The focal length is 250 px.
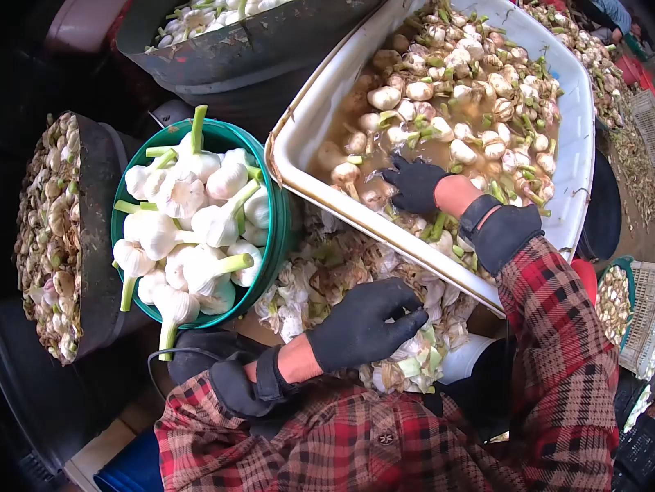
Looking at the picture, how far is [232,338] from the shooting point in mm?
311

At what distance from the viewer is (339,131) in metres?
0.40

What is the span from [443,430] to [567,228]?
0.38m

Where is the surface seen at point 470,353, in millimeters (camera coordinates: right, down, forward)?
(282, 213, 409)

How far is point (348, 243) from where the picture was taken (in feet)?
1.75

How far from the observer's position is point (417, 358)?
367 millimetres

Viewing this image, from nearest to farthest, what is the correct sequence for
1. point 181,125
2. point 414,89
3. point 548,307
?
point 548,307 → point 181,125 → point 414,89

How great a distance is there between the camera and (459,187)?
0.28 meters

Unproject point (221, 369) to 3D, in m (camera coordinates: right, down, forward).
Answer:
(-0.111, 0.127, 0.223)

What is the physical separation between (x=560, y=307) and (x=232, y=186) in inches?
14.22

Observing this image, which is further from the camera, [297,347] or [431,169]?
[431,169]

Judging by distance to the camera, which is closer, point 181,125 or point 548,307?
point 548,307

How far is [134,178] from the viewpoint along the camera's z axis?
29.1 centimetres

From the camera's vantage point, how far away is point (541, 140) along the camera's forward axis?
358 mm

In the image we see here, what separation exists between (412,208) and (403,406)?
0.27m

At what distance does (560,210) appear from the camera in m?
0.31

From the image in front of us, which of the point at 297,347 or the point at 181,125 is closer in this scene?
the point at 297,347

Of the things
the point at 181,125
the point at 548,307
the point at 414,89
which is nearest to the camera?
the point at 548,307

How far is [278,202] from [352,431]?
286mm

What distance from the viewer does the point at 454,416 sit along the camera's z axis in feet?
1.03

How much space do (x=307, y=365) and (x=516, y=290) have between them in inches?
8.69

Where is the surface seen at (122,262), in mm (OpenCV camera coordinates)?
(-295, 20, 273)

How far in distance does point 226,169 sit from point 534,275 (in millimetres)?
345
